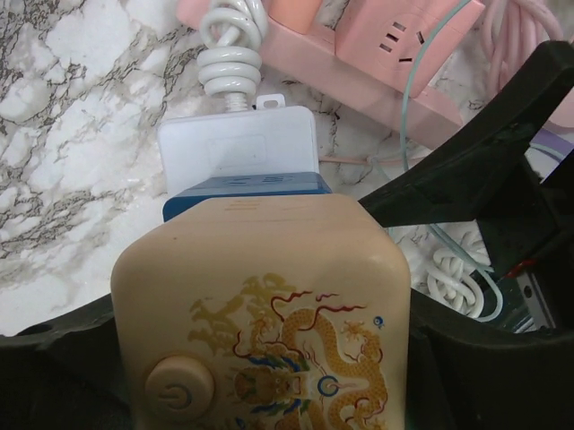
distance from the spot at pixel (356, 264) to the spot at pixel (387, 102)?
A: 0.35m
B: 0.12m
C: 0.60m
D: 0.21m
D
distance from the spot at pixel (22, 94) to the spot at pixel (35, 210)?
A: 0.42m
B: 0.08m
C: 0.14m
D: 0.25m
B
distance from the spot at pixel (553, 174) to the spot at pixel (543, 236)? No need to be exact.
0.03m.
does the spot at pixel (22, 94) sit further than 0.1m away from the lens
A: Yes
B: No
A
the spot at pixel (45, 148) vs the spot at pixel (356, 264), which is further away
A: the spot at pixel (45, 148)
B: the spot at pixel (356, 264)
A
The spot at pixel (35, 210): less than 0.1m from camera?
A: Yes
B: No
B
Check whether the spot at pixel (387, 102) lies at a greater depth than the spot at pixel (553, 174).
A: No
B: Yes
B
